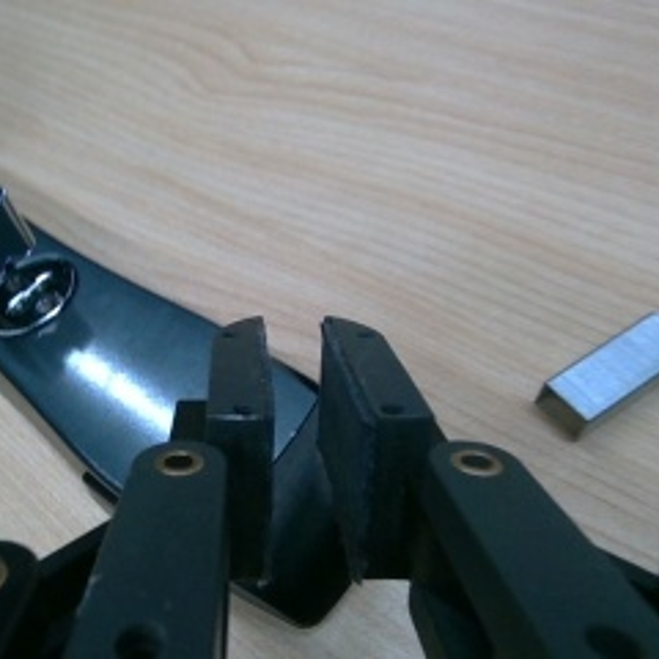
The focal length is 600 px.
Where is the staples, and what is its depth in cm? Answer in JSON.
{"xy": [619, 372], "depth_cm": 13.5}
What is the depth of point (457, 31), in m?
0.240
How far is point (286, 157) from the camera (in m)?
0.209
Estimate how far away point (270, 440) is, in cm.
7.5
